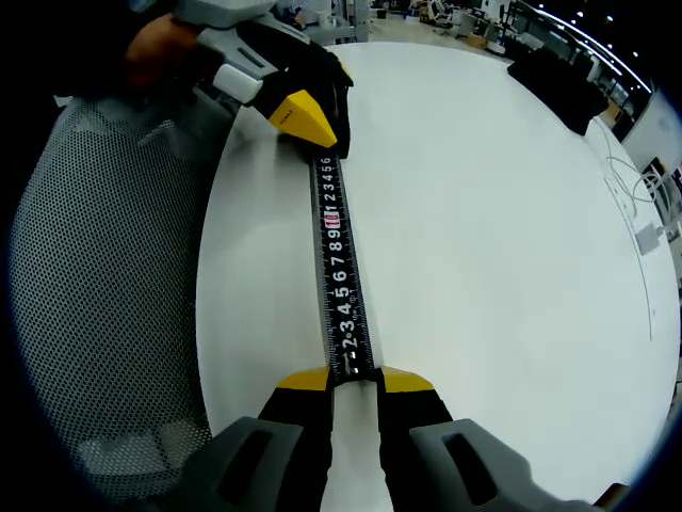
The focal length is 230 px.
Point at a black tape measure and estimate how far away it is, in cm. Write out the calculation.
Pixel: (342, 303)
Endpoints: (317, 270), (356, 263)
Size in the image = sqrt((356 - 317)^2 + (270 - 263)^2) = 40 px
True size ≈ 2.3 cm
Distance from the camera = focal length * true size / size in the image = 230 * 2.3 / 40 = 13.2 cm
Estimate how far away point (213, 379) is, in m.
0.12
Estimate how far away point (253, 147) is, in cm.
19.7
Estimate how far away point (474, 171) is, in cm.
17.1
